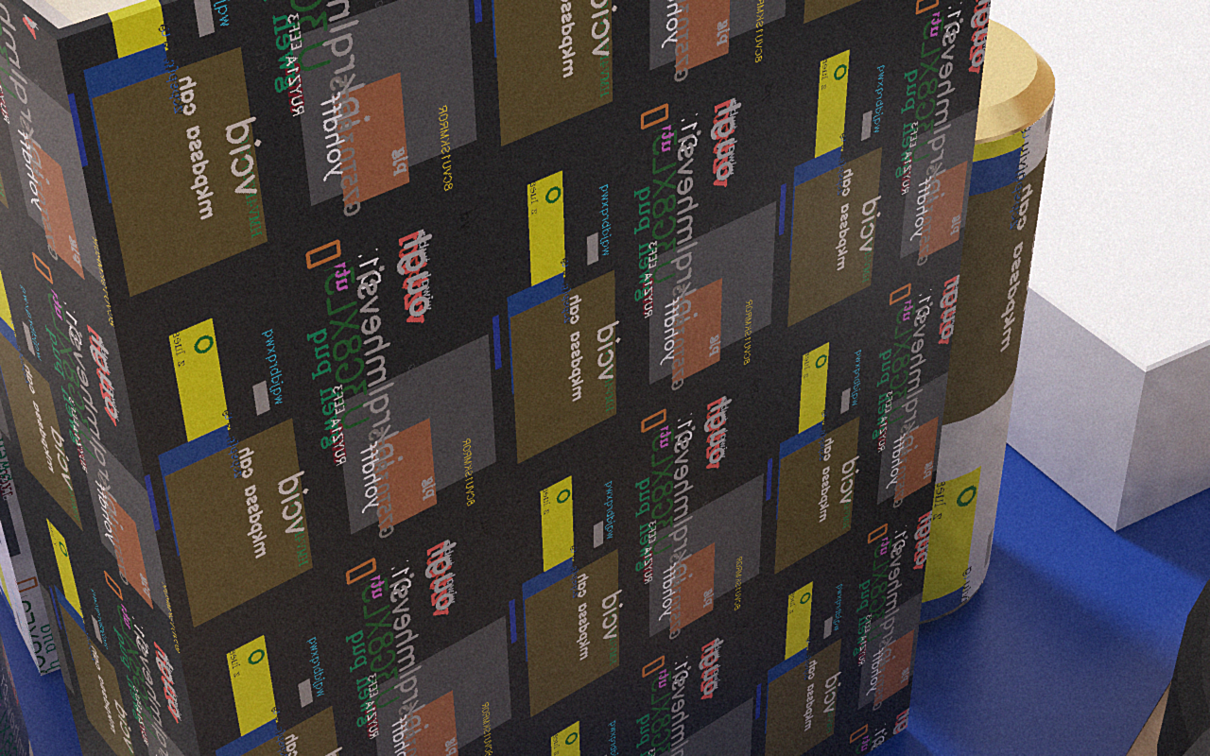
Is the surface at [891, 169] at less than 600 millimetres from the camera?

yes

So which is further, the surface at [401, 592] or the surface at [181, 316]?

the surface at [401, 592]

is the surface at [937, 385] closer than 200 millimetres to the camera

no

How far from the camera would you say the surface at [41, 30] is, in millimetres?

221 millimetres

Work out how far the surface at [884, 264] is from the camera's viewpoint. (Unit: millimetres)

339 millimetres

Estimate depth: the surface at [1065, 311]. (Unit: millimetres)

465 millimetres

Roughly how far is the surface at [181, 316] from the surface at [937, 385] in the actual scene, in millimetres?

167 millimetres

